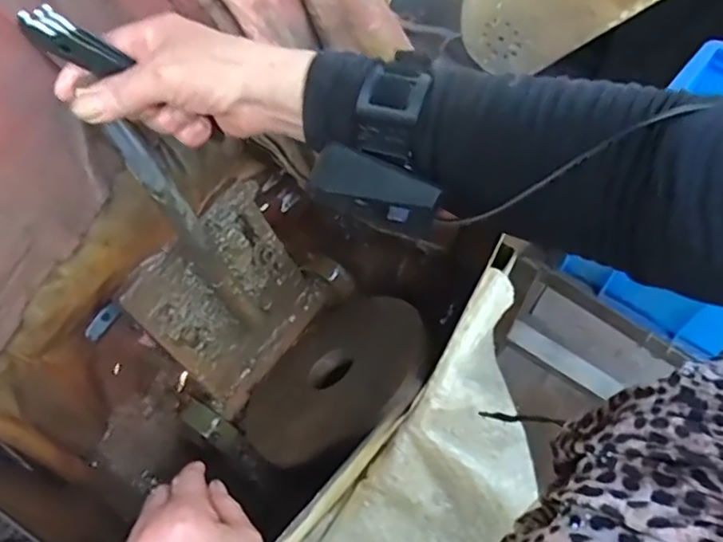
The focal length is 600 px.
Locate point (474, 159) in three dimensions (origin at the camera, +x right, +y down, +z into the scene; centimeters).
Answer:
(5.9, -5.8, 31.5)

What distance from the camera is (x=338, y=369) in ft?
1.925

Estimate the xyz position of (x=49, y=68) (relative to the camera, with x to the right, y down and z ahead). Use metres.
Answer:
(-0.202, -0.131, 0.388)

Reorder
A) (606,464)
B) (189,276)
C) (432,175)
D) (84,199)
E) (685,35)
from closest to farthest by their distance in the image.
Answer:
1. (606,464)
2. (432,175)
3. (84,199)
4. (189,276)
5. (685,35)

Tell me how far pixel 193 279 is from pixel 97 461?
0.236 meters

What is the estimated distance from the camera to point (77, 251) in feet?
1.381

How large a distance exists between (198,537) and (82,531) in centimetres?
17.7

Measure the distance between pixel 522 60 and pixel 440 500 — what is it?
1242 millimetres

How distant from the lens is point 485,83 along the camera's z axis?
32.0cm

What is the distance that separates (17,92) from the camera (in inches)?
14.86

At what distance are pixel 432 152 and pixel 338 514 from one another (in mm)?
344

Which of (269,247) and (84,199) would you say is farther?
(269,247)

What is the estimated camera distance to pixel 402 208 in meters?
0.322

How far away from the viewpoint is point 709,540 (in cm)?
20.1

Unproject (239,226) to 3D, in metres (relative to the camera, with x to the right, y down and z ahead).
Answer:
(-0.113, -0.041, 0.555)

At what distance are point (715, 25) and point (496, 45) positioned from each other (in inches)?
18.75

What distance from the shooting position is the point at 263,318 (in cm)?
58.6

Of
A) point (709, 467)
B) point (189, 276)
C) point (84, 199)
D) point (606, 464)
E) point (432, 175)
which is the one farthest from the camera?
point (189, 276)

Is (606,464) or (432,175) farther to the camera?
(432,175)

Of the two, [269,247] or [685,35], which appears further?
[685,35]

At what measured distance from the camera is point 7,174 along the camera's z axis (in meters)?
0.375

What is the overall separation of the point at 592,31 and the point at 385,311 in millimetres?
1024

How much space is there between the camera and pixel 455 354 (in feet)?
1.900
